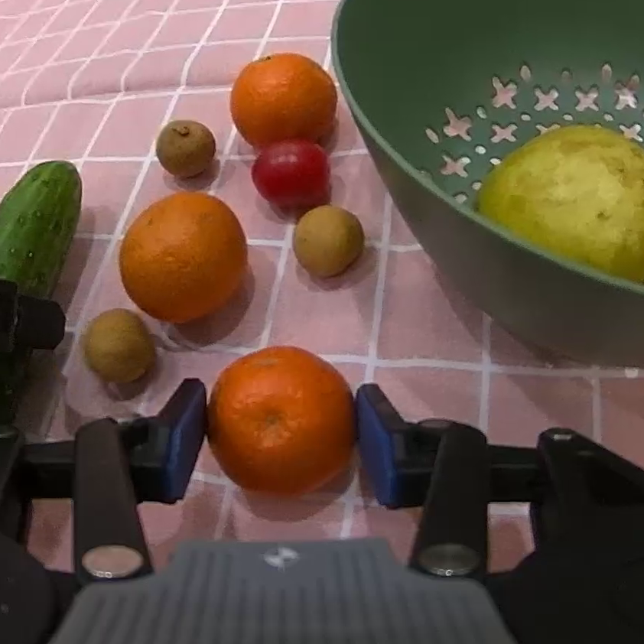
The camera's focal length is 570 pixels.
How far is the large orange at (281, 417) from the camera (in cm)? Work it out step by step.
True size ≈ 3.7 cm
Endpoints: (281, 347), (281, 494)
Size in pixels = 494 - 347 = 147 px
Depth = focal length × true size / size in pixels = 570 × 3.7 / 147 = 14.3 cm
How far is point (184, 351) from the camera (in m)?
0.206
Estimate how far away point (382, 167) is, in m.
0.144
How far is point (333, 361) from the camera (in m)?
0.191
